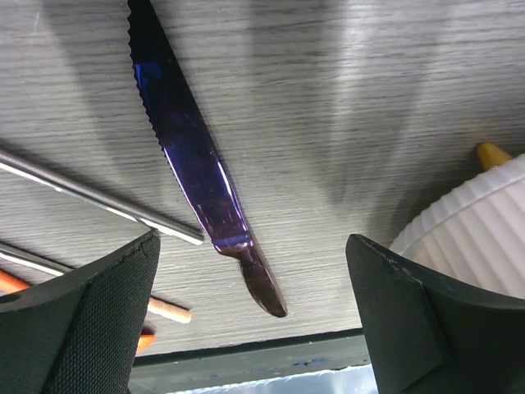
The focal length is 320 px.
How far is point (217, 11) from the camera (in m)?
0.082
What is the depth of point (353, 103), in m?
0.109
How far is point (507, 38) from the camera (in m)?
0.099
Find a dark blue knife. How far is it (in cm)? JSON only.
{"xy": [175, 118], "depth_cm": 10.2}
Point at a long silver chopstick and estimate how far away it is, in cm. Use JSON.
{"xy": [11, 163], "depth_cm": 10.8}
